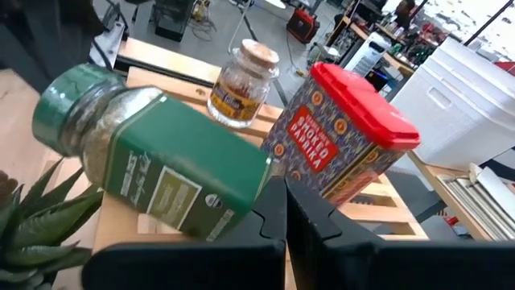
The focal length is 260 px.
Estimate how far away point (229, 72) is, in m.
0.184
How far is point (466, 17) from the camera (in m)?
3.117
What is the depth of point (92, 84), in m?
0.107
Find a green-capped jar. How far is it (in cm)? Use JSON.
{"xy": [137, 134], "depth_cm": 10.1}
